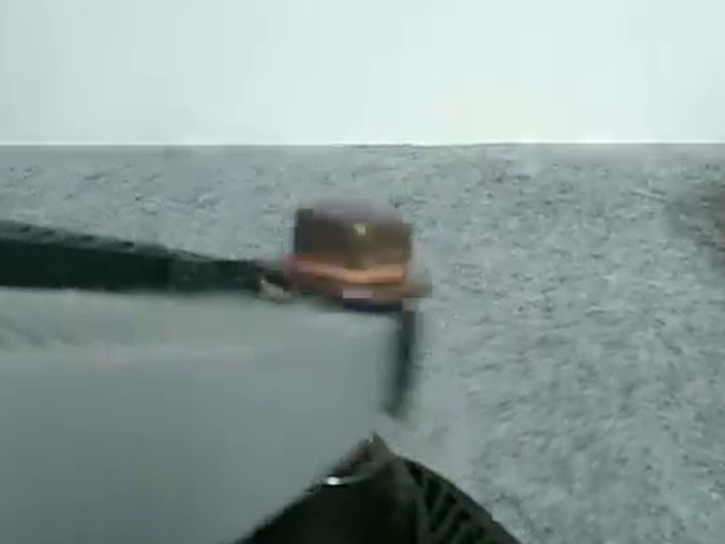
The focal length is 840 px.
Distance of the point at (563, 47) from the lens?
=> 40.9 cm
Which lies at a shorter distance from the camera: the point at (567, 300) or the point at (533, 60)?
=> the point at (567, 300)
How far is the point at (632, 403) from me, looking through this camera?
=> 27.1 cm
